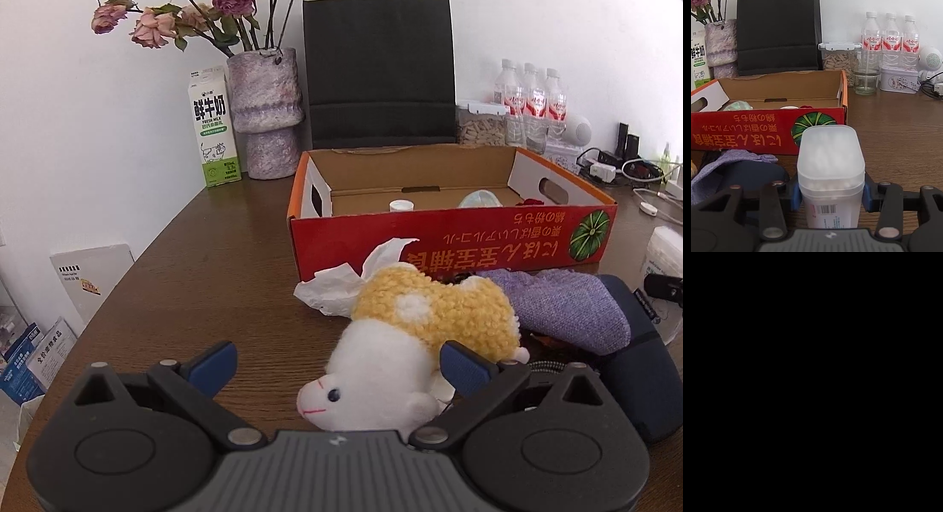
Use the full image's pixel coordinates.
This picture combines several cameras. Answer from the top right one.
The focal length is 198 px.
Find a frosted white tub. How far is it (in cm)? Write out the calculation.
Position in the image: (830, 164)
Edge pixels: (798, 176), (865, 176)
Size in pixels = 865 − 798 = 67 px
Actual size ≈ 3.6 cm
Depth = focal length × actual size ÷ size in pixels = 198 × 3.6 ÷ 67 = 10.6 cm
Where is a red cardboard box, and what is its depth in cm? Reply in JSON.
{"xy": [752, 125], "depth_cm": 24.2}
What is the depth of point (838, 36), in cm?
59.1
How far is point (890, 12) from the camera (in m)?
0.535
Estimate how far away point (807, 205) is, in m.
0.108
